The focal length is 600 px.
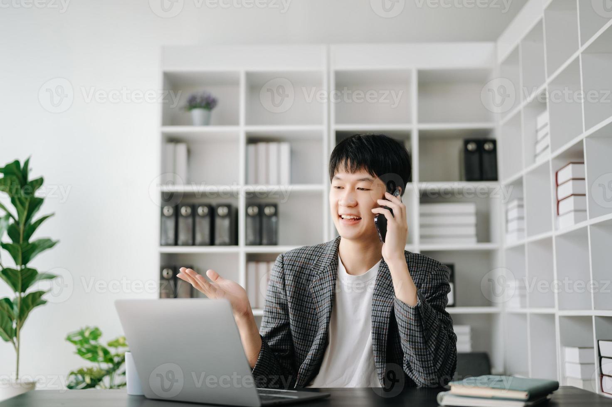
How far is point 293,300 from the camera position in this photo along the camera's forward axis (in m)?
1.73

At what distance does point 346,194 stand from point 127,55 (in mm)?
2610

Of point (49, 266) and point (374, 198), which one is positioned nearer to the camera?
point (374, 198)

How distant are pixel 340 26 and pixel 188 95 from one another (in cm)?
106

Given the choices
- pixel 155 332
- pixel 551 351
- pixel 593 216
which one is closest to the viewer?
pixel 155 332

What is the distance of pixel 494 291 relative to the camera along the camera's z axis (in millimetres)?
3502

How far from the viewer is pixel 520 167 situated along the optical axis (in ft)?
10.7

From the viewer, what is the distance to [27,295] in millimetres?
3215

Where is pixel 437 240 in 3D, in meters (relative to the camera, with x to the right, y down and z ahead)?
(0.74, 0.21, 3.40)

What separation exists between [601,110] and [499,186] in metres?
1.13

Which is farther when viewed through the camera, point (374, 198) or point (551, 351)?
point (551, 351)

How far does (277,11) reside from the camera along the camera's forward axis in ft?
12.6

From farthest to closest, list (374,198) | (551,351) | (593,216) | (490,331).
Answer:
(490,331) → (551,351) → (593,216) → (374,198)

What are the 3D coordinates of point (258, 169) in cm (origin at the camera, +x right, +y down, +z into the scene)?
(-27, -20, 348)

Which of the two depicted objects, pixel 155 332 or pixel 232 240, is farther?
pixel 232 240

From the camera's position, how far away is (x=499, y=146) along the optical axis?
11.2ft

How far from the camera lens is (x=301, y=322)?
1707 millimetres

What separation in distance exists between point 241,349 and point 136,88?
3.11 meters

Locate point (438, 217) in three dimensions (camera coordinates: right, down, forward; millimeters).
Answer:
(752, 79, 3416)

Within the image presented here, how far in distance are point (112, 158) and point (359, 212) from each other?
246cm

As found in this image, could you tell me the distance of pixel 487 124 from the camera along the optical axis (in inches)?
135

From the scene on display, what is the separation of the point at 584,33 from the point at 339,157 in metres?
1.24

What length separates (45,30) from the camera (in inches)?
152
